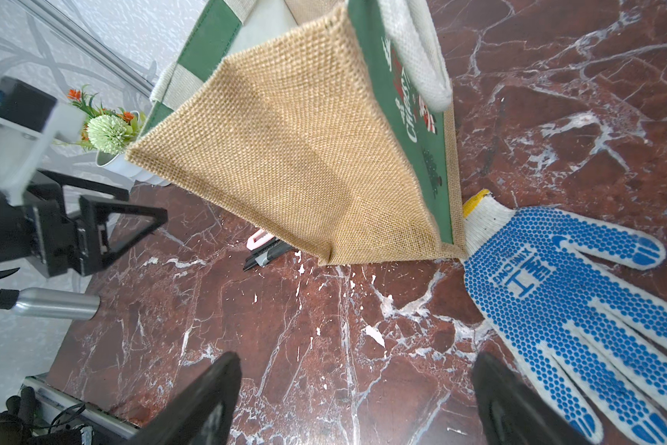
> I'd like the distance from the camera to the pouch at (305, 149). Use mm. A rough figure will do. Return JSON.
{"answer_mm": 206}
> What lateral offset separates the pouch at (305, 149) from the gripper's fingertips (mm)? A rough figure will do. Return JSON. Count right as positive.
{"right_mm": -40}
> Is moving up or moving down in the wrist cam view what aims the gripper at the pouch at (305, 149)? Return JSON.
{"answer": "up"}
